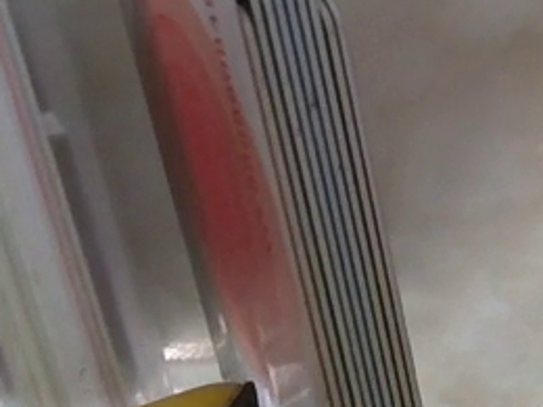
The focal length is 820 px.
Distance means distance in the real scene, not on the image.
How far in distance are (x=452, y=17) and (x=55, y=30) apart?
0.229 ft

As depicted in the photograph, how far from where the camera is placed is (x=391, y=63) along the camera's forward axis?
146 mm

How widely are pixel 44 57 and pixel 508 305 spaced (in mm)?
98

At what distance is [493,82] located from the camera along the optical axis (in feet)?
0.472

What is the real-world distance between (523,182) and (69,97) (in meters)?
0.084

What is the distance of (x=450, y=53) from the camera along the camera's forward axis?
5.64 inches

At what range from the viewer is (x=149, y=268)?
0.167 metres

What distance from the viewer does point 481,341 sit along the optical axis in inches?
6.44

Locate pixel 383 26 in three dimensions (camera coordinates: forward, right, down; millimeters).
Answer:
(144, 20, -32)

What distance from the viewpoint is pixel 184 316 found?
0.170 m

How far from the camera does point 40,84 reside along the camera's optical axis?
152 mm

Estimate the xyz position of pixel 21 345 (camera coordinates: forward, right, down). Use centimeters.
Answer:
(15.8, -4.3, 2.4)

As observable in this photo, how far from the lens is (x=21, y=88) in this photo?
0.488 ft

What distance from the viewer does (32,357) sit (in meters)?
0.158

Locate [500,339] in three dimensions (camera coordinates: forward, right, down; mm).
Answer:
(163, 46, 27)
